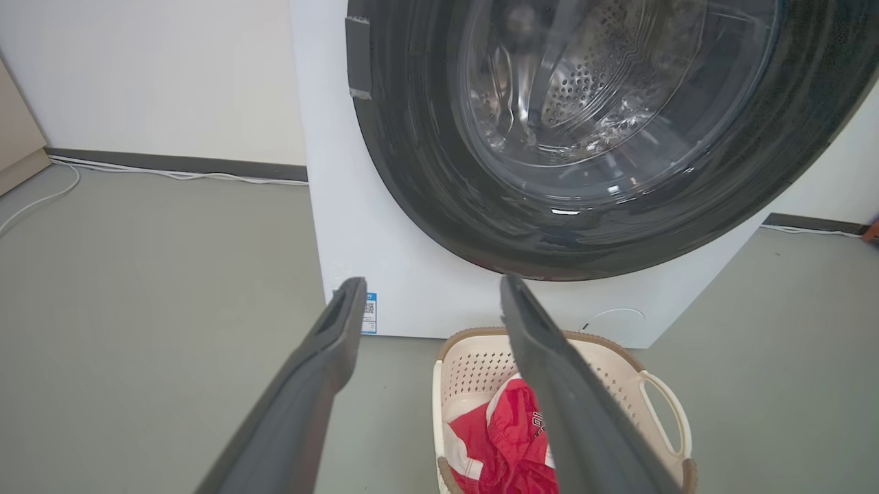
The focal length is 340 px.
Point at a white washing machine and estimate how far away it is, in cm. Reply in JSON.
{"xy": [560, 141], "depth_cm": 41.4}
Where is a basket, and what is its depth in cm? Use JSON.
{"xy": [474, 366], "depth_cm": 50.1}
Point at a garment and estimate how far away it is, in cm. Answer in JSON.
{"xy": [498, 455], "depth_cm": 43.2}
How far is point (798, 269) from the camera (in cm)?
87.0
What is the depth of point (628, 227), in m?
0.42
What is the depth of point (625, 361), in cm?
48.7
